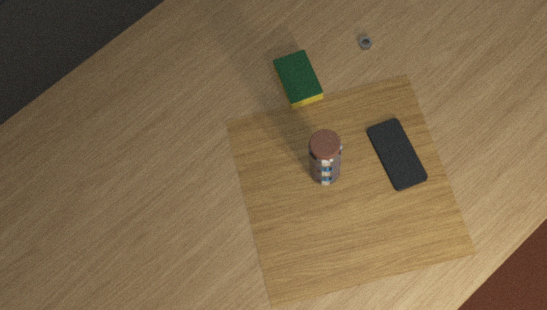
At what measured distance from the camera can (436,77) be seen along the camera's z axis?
139.9 cm

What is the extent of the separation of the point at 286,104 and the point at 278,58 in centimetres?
10.3

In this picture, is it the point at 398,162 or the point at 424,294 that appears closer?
the point at 424,294

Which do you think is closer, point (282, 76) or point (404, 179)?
point (404, 179)

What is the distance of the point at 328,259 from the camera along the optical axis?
126.0cm

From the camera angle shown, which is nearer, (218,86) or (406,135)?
(406,135)

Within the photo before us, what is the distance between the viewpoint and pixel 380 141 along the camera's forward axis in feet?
4.40

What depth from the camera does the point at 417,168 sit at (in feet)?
4.30

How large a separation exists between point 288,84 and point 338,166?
0.766 feet

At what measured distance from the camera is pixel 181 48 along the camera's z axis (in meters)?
1.47

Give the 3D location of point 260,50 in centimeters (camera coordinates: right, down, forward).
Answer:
(-3.0, -23.5, 145.7)

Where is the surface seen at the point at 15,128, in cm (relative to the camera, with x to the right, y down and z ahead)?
(-56.7, -5.9, 142.5)

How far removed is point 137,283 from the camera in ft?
4.17

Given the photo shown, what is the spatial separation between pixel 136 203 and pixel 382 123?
0.54 meters

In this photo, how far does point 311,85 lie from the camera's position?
4.512 ft

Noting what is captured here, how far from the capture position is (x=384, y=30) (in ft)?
4.77

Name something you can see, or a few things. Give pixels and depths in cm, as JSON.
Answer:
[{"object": "jar", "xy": [325, 157], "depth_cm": 118.7}, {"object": "phone", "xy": [397, 154], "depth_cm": 132.6}, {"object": "sponge", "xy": [298, 79], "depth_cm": 138.3}, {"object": "nut", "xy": [365, 40], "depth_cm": 144.0}]

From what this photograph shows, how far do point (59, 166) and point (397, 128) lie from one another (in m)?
0.72
